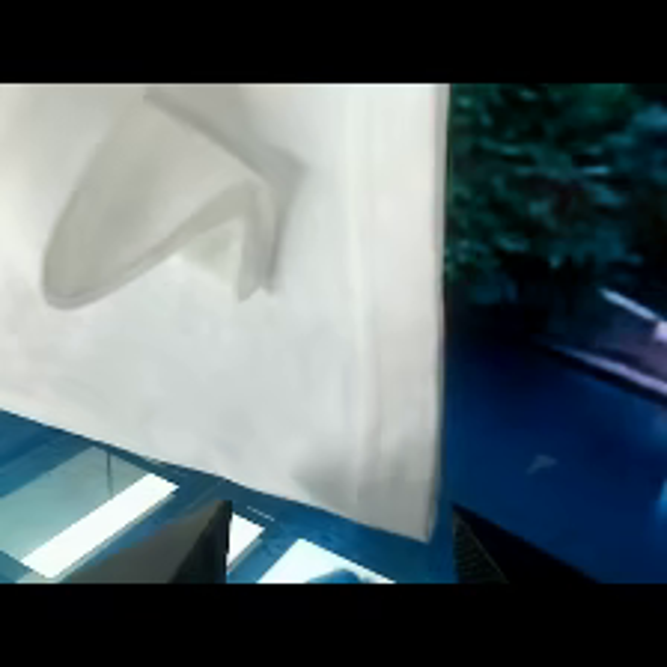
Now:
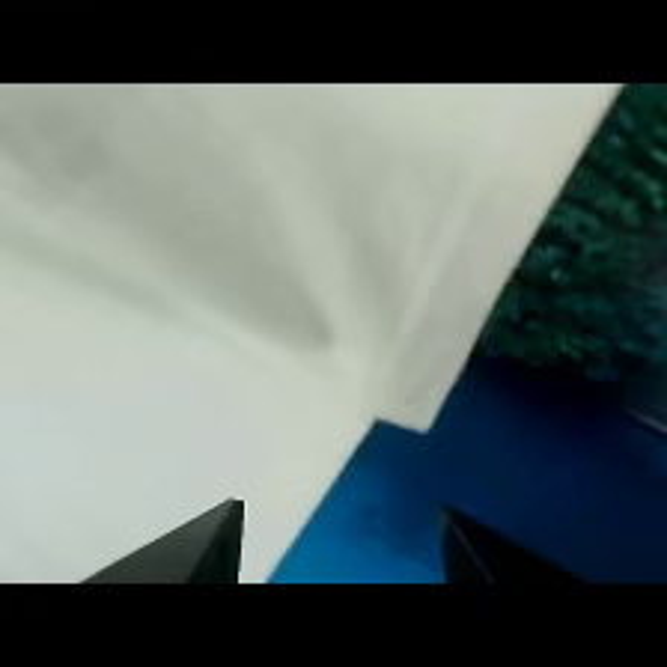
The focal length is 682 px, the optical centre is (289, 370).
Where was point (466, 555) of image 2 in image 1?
on the gripper
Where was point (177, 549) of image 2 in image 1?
on the gripper
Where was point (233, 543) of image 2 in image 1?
on the gripper
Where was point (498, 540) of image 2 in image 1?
on the gripper
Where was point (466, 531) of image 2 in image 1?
on the gripper
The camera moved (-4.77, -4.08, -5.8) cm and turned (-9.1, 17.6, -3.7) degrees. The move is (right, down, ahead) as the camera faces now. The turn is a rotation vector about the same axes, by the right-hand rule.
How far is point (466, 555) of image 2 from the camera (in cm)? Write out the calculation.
Same point in image 1: it moves with the camera, so can't triangulate
Depth by eye ≈ 14.1 cm
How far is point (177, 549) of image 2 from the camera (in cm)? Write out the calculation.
Same point in image 1: it moves with the camera, so can't triangulate
Depth by eye ≈ 12.6 cm
